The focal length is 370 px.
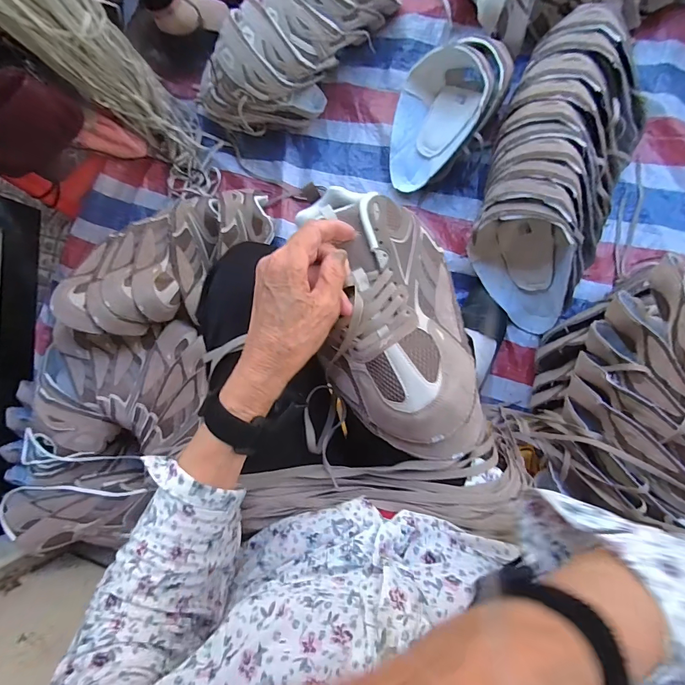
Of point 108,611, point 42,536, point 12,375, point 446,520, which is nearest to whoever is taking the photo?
point 108,611

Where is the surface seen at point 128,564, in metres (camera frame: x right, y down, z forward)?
(-0.157, 0.163, 0.269)

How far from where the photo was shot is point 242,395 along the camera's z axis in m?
0.272

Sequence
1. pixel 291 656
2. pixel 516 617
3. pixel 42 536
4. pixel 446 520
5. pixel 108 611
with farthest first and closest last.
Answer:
pixel 42 536 → pixel 446 520 → pixel 108 611 → pixel 291 656 → pixel 516 617

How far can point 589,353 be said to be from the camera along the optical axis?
0.560 metres

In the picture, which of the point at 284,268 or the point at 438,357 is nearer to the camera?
the point at 284,268

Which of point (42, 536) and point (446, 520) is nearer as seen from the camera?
point (446, 520)

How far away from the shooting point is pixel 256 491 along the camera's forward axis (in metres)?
0.356

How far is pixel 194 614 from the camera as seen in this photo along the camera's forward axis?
0.982 feet

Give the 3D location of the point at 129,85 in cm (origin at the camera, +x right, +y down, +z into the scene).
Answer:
(-42.0, -50.6, 72.2)

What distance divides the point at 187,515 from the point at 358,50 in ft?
3.195

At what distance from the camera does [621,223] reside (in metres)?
0.744

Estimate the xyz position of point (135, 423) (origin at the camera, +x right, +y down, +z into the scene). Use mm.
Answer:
(-389, 151, 689)

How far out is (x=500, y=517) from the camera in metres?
0.324

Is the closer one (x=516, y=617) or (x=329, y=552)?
(x=516, y=617)

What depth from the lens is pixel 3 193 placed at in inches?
40.32

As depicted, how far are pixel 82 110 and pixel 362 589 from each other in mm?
926

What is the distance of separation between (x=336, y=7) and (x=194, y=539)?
0.889 metres

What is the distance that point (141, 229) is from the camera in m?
0.732

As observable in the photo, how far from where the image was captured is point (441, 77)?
0.765 meters

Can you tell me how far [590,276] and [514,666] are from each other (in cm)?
79.1

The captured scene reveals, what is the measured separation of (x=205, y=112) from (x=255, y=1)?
288 mm

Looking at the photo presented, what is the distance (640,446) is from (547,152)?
0.468 m
